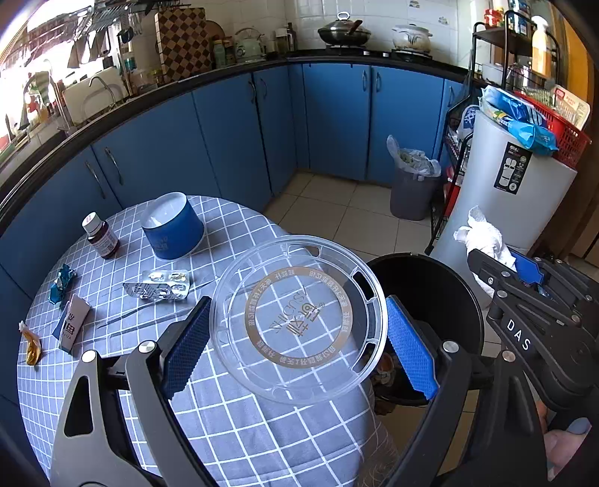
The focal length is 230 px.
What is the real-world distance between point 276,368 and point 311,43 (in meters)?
1.893

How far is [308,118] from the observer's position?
1.222 m

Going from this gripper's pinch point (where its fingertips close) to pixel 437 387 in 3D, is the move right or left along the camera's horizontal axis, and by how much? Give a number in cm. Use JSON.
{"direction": "right", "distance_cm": 4.5}

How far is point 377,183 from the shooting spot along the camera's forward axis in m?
1.361

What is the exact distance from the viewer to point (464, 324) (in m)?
0.272

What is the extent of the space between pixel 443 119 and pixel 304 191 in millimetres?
923

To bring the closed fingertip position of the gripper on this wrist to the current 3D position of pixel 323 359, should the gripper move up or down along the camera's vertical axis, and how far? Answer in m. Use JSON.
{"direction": "down", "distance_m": 0.022}

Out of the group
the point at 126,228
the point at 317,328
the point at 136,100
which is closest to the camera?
the point at 317,328

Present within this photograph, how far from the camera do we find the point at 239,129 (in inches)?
34.13

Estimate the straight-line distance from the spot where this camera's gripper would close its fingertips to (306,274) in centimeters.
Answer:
1.9

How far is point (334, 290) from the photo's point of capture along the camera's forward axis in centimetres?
11.9

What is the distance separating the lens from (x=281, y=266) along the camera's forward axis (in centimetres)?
12.5

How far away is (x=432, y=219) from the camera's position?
38.79 inches

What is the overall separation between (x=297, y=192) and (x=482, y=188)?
1.063 meters

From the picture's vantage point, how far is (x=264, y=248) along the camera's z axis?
12.8 cm

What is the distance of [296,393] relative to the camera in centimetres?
9.1

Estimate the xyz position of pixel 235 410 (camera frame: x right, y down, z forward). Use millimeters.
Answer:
(-51, 138, 146)

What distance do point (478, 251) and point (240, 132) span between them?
959 millimetres

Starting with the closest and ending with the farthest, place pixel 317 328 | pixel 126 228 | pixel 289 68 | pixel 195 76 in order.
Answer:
pixel 317 328 → pixel 126 228 → pixel 195 76 → pixel 289 68

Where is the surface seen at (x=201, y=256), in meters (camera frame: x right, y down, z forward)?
(-0.119, 0.018, 0.265)

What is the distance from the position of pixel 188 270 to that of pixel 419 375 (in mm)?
254

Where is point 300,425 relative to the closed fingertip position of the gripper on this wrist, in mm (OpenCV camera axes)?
(2, 107, 7)

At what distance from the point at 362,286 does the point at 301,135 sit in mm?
1385

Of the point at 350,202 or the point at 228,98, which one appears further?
the point at 350,202

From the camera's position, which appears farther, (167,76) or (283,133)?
(283,133)

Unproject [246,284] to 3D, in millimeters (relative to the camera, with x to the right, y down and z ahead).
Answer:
(-28, 23, 119)

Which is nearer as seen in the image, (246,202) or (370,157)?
(246,202)
